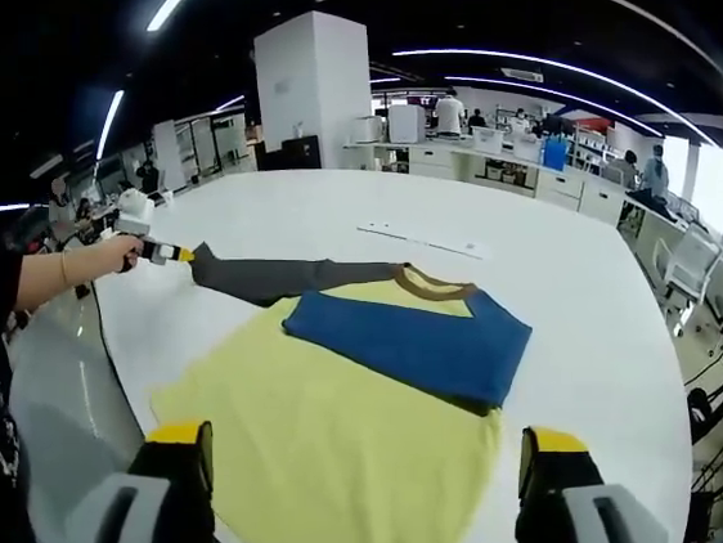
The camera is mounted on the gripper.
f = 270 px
Which lies at a shorter distance from the camera: the point at (x=192, y=171) or the point at (x=548, y=411)?
point at (x=548, y=411)
Which lies at a shorter distance from the camera: the point at (x=152, y=339) or the point at (x=252, y=90)?
point at (x=152, y=339)
Which lies at a shorter distance from the camera: the point at (x=389, y=133) or the point at (x=566, y=380)?
point at (x=566, y=380)
In three-dimensional space, how far apart are the point at (x=152, y=339) and the point at (x=566, y=380) (millimeters)? Digits only.
604
